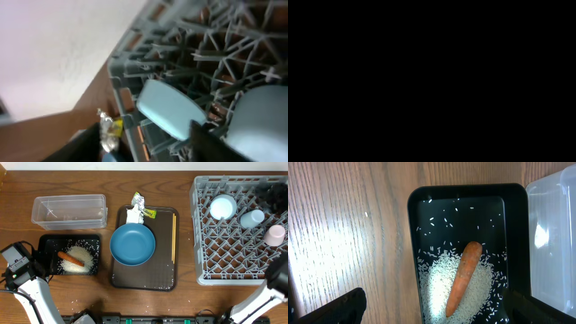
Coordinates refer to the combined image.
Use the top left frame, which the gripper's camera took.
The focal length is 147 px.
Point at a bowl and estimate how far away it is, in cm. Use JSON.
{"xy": [168, 114], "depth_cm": 20.6}
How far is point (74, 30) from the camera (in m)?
0.376
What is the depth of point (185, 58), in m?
0.296
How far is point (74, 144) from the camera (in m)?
0.067
